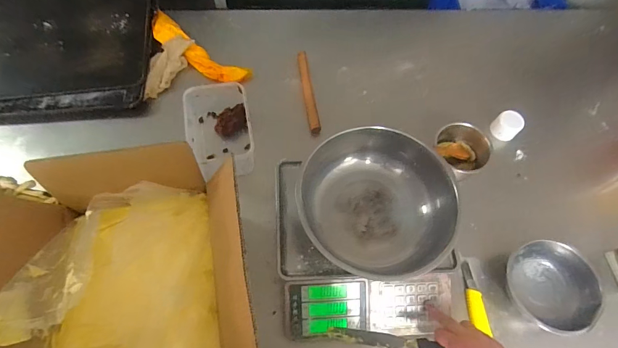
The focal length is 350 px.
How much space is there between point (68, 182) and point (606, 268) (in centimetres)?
111.1

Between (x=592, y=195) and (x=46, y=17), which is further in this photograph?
(x=46, y=17)

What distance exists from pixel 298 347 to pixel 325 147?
0.421 metres

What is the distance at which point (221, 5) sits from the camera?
7.275 ft

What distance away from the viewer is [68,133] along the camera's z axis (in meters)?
0.933

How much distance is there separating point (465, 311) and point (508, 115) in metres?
0.486

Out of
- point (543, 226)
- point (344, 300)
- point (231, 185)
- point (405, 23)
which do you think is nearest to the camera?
point (231, 185)

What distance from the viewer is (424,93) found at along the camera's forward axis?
1017mm

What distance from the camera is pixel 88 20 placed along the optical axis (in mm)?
1034

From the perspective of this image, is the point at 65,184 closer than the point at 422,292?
Yes

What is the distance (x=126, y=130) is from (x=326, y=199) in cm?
59.1

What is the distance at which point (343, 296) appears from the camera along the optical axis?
67.1 cm

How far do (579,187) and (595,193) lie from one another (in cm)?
3.8

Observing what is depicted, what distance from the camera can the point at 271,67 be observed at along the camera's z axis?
3.134 feet

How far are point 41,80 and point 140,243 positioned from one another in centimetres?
71.8

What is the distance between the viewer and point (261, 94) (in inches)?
36.82

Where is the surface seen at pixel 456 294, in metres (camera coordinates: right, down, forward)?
(0.316, 0.258, 0.759)

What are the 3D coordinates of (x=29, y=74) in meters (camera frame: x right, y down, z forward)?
(-0.749, -0.267, 0.951)

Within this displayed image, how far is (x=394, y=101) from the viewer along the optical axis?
97.8 cm

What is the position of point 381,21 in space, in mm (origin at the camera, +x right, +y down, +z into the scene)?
(192, -404, 941)

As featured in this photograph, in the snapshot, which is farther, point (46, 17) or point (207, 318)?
point (46, 17)

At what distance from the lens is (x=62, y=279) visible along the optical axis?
0.581 metres

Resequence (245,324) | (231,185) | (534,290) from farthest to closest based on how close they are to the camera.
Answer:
(534,290), (231,185), (245,324)
